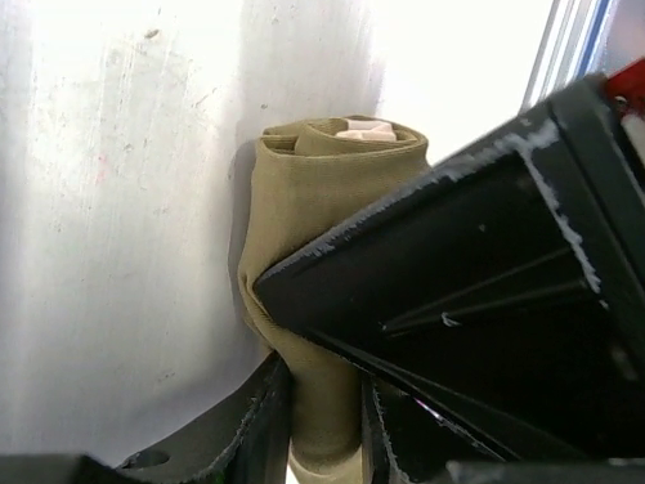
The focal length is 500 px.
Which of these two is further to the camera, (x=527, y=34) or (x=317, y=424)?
(x=527, y=34)

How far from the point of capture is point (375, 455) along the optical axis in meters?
0.091

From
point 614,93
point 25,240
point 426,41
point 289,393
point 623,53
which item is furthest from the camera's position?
point 623,53

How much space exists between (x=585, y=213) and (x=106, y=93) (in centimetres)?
7.8

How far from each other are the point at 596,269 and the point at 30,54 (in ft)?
0.283

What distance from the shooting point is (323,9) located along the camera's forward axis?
0.122 meters

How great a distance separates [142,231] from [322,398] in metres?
0.059

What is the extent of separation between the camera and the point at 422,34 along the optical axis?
159 millimetres

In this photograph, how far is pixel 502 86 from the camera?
0.222m

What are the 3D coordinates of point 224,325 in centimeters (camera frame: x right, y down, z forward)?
(-2.5, 2.1, 12.9)

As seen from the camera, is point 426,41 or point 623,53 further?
point 623,53

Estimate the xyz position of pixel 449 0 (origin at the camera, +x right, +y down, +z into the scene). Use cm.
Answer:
(4.2, -7.9, 16.5)

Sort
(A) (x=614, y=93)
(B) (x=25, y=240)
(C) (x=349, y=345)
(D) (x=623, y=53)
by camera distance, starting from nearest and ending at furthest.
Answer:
(A) (x=614, y=93) < (B) (x=25, y=240) < (C) (x=349, y=345) < (D) (x=623, y=53)

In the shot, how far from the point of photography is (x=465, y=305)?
0.085 meters

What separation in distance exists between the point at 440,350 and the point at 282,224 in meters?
0.043

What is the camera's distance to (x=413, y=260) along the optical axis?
8.6 centimetres

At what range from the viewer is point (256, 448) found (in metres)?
0.089

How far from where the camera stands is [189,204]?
109 mm

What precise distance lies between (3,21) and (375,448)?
9.0 centimetres

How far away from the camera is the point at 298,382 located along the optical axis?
125 millimetres

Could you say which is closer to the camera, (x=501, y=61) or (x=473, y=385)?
(x=473, y=385)

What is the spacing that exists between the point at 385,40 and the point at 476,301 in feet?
0.302

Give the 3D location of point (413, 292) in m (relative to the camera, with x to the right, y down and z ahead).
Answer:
(0.017, 0.009, 0.091)
